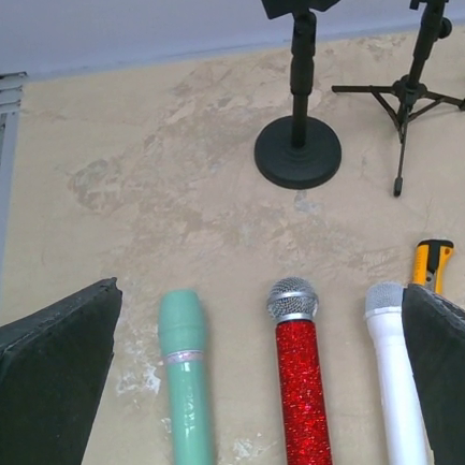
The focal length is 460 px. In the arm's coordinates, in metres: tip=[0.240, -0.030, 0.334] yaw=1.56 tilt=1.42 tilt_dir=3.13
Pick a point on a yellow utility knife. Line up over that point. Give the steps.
Yellow utility knife: at (435, 248)
Spot straight below the gripper: (276, 433)
Gap right in the image ≈ 0.172 m
Gap up in the image ≈ 0.181 m
Image right, in the arm's axes = (cos(yaw), sin(yaw)) = (cos(1.56), sin(1.56)) = (0.011, 1.000)
Image up, in the arm's axes = (-sin(yaw), cos(yaw)) = (-1.000, 0.011)
Move = gap right × image right + gap up × image up = 0.172 × (0.011, 1.000) + 0.181 × (-1.000, 0.011) = (-0.179, 0.174) m
Target = tip + move = (0.240, -0.030) + (-0.179, 0.174) = (0.061, 0.144) m
Distance to move = √((-0.179)² + 0.174²) = 0.250 m
Lined up before the move (within 0.02 m)? 0.250 ≥ 0.02, so no
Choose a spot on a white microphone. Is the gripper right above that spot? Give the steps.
White microphone: at (404, 425)
Spot straight below the gripper: (276, 433)
Gap right in the image ≈ 0.111 m
Gap up in the image ≈ 0.001 m
Image right, in the arm's axes = (cos(yaw), sin(yaw)) = (cos(1.56), sin(1.56)) = (0.011, 1.000)
Image up, in the arm's axes = (-sin(yaw), cos(yaw)) = (-1.000, 0.011)
Move = gap right × image right + gap up × image up = 0.111 × (0.011, 1.000) + 0.001 × (-1.000, 0.011) = (0.000, 0.111) m
Target = tip + move = (0.240, -0.030) + (0.000, 0.111) = (0.240, 0.081) m
Distance to move = √(0.000² + 0.111²) = 0.111 m
Lined up (within 0.02 m)? 0.111 ≥ 0.02, so no
